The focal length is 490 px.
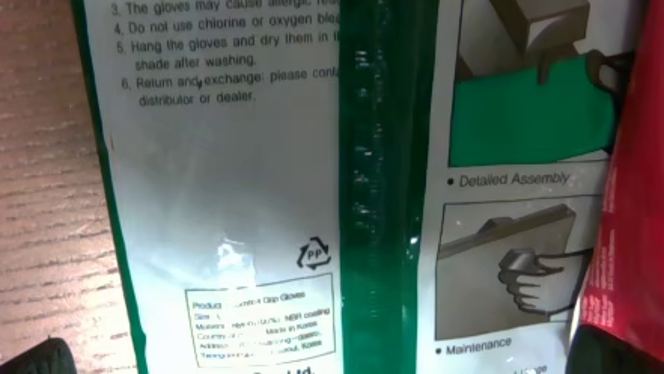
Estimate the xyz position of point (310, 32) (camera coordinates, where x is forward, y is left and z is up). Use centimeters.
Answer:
(9.6, 0.4, 3.0)

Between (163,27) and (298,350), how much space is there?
7.9 centimetres

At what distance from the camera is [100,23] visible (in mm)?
93

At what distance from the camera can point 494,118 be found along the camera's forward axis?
107mm

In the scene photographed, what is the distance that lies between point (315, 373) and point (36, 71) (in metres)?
0.106

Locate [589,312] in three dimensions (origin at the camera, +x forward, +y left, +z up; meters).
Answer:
(0.127, -0.066, -0.032)

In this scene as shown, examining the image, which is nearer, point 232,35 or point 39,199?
point 232,35

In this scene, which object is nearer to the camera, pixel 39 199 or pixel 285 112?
pixel 285 112

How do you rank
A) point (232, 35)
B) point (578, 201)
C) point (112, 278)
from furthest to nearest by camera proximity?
point (112, 278) → point (578, 201) → point (232, 35)

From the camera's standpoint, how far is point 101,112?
0.322ft

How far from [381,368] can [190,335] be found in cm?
4.9

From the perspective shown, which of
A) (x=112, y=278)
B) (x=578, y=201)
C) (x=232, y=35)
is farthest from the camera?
(x=112, y=278)

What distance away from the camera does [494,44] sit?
0.332 feet

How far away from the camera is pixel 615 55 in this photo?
0.106 meters

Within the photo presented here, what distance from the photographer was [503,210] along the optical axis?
0.116 metres

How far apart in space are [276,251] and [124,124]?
42 mm

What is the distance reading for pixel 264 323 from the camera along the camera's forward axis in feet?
0.378

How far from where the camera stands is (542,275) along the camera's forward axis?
12.6cm

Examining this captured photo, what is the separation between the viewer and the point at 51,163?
0.129m

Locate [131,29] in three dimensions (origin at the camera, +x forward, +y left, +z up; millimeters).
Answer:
(93, 39, 30)

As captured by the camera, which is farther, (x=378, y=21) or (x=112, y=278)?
(x=112, y=278)
